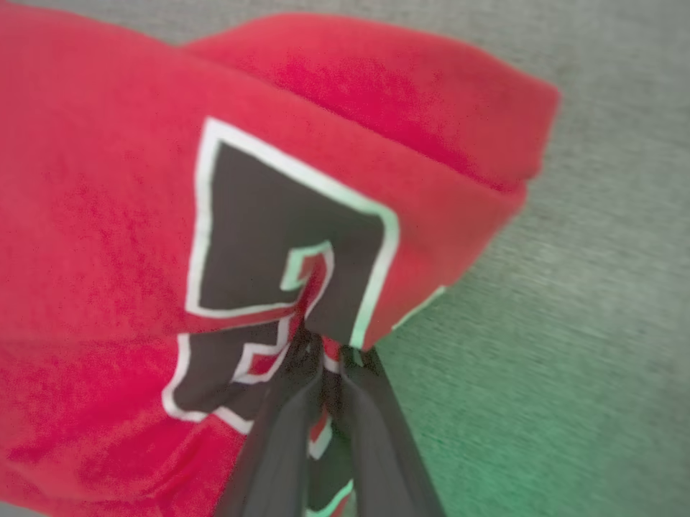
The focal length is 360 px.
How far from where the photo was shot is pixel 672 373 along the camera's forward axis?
9.5 centimetres

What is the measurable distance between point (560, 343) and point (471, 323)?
0.078ft

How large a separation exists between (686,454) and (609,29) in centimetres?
12.1

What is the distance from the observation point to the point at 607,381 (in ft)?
0.32

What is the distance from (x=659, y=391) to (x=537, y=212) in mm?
57

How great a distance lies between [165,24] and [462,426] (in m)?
0.17

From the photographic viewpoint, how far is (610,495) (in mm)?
95

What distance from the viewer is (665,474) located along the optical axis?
93 mm

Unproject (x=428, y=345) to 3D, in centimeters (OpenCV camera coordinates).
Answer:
(2.4, 2.5, 10.3)

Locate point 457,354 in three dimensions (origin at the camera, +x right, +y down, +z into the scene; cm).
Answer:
(3.2, 2.7, 10.2)

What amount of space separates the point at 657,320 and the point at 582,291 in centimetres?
2.0

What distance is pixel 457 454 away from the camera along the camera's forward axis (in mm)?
100

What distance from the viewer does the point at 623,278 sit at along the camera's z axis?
0.10 metres

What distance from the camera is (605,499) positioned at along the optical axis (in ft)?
0.31

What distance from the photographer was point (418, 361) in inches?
4.05

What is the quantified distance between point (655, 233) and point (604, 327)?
0.03 metres

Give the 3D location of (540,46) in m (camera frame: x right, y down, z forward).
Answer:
(0.058, -0.063, 0.106)

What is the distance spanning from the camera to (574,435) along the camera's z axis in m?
0.10
